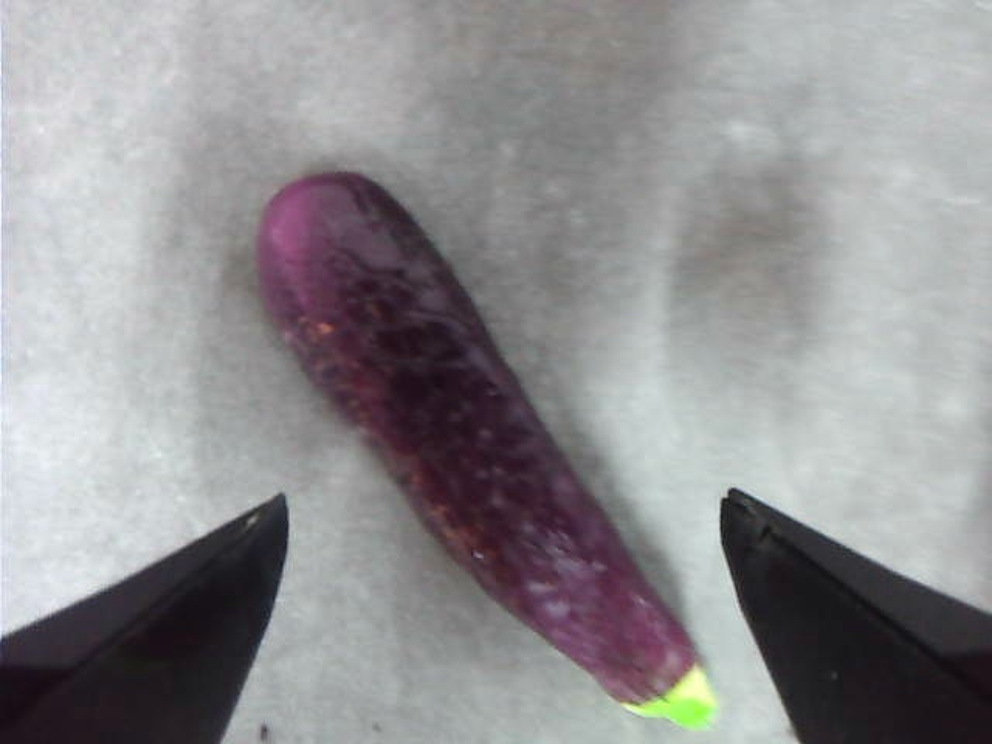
**Question:** If the photo were a map with north at the top, would the eggplant be north of the green cap near <687, 704>? Answer in JSON.
**Answer:** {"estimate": "yes"}

**Question:** Suppose the picture is reflected across a vertical line. Would the green cap near <687, 704> then sit to the left or right of the eggplant? Answer in JSON.
**Answer:** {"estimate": "left"}

**Question:** Of the two ends of the x-interval covering the green cap near <687, 704> and the eggplant, which, left or right, is set by the eggplant? Answer in JSON.
**Answer:** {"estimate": "left"}

